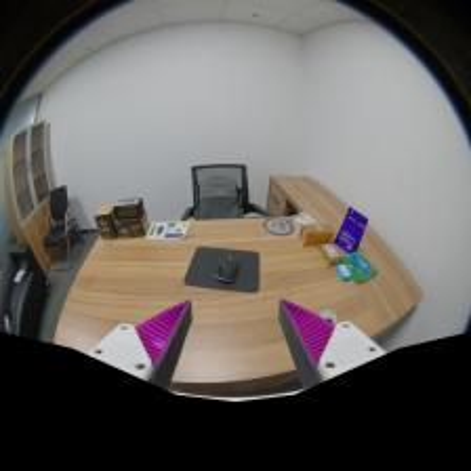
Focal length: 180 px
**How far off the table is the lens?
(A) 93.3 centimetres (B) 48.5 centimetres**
B

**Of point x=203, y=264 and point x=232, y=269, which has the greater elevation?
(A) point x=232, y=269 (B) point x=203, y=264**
A

